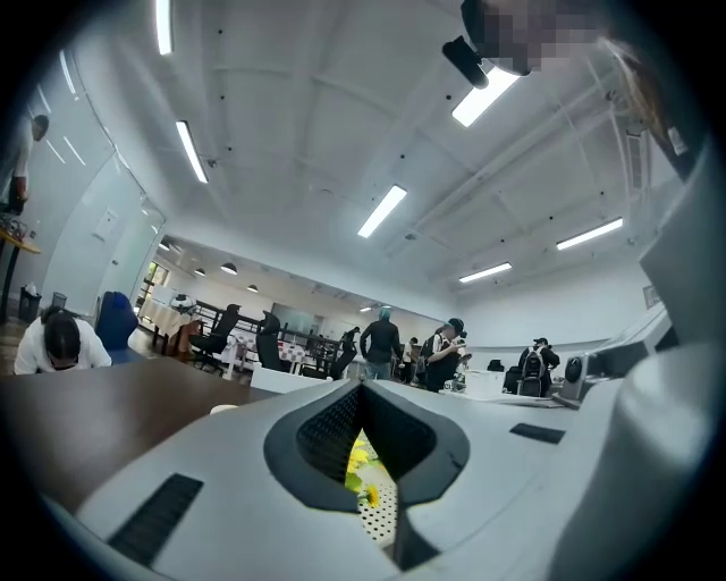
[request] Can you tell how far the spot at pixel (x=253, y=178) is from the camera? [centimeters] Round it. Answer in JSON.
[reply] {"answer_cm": 280}
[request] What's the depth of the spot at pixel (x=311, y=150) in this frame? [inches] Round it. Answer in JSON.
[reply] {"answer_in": 88}
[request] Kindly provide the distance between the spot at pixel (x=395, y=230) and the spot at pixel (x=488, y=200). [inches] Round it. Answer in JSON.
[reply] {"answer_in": 75}
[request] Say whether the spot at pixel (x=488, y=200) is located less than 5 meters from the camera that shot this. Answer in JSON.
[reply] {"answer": true}
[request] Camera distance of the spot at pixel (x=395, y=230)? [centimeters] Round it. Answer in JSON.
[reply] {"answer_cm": 356}
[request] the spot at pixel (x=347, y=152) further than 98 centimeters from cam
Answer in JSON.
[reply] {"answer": true}
